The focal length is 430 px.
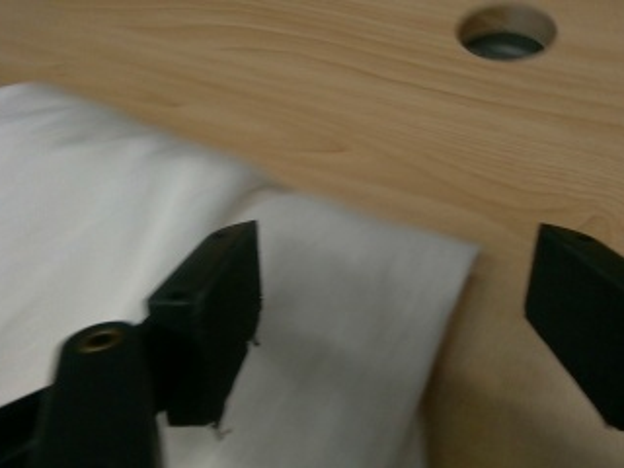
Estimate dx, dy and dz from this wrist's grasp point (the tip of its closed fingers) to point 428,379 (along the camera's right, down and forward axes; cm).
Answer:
(1.8, 4.1, 2.3)

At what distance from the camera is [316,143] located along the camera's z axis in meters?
0.199

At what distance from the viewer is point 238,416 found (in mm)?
140

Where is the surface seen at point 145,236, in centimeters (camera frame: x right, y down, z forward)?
(-6.8, 0.1, 18.2)

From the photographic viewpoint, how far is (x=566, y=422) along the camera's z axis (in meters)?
0.118

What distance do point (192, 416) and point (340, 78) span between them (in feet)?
0.627

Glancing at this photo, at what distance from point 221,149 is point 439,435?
0.156m

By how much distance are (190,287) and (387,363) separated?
9.0 centimetres

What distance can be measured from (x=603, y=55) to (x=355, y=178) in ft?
0.458

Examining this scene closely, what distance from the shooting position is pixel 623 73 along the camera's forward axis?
186mm

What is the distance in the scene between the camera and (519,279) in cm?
14.4

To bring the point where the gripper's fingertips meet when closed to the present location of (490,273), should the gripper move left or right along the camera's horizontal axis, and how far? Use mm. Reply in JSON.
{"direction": "right", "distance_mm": 45}

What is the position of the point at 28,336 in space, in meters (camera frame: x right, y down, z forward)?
(-0.108, 0.039, 0.172)

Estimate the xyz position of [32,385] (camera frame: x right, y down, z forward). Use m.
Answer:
(-0.100, 0.054, 0.161)

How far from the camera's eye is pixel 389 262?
0.160 metres

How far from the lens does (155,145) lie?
212mm

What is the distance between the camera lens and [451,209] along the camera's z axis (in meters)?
0.166

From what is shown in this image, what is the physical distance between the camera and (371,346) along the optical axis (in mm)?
145

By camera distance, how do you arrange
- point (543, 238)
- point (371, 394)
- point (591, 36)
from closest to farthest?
point (543, 238)
point (371, 394)
point (591, 36)

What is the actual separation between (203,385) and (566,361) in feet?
0.226

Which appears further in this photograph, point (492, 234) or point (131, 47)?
point (131, 47)

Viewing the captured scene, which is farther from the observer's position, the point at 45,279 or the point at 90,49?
the point at 90,49

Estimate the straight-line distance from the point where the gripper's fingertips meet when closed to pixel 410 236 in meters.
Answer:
0.056

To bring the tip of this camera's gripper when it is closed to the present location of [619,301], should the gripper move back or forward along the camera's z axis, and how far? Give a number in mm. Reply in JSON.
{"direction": "back", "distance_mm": 44}

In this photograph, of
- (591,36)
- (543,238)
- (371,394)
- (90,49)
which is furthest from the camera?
(90,49)
